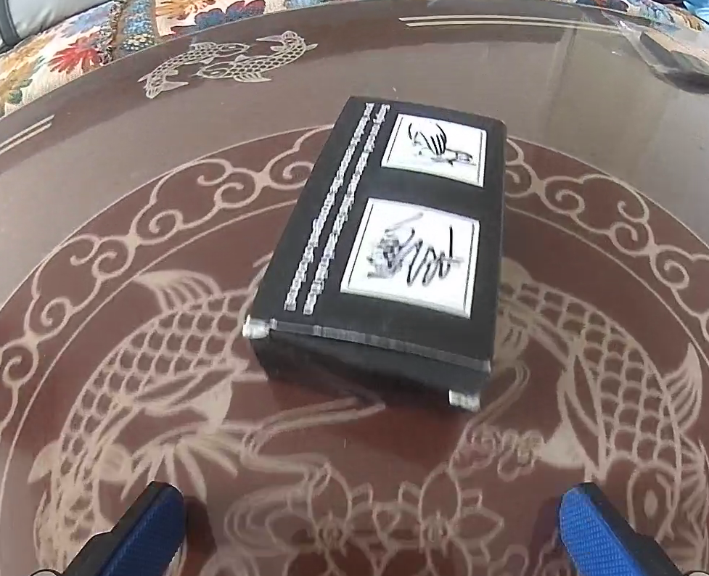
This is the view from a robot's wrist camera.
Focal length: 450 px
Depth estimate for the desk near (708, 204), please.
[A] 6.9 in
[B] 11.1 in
A
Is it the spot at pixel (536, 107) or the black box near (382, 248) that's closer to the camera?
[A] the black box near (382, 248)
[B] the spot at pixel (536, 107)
A
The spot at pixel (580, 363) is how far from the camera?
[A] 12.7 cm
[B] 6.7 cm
A
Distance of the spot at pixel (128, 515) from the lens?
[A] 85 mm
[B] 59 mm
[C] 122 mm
A
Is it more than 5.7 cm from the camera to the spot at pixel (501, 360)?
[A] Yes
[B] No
A
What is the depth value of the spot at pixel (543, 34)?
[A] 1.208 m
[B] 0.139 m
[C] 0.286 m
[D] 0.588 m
C
